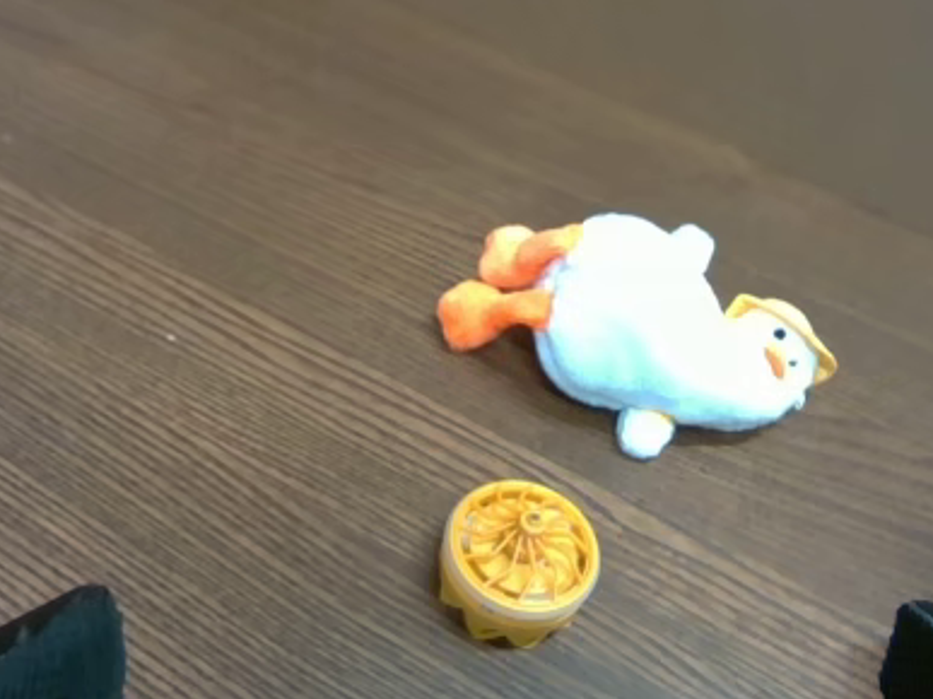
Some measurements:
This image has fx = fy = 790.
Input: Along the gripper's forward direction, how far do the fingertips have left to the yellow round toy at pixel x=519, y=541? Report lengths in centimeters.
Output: 12.7
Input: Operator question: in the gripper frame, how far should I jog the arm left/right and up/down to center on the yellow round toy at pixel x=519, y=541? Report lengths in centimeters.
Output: 0.4 to the right; 9.3 down
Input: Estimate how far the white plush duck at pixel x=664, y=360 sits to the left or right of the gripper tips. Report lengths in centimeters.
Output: 6.1 to the right
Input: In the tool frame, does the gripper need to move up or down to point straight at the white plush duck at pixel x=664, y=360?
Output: down
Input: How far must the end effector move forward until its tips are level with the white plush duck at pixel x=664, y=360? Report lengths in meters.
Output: 0.206
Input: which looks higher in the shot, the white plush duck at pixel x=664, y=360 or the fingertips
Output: the white plush duck at pixel x=664, y=360
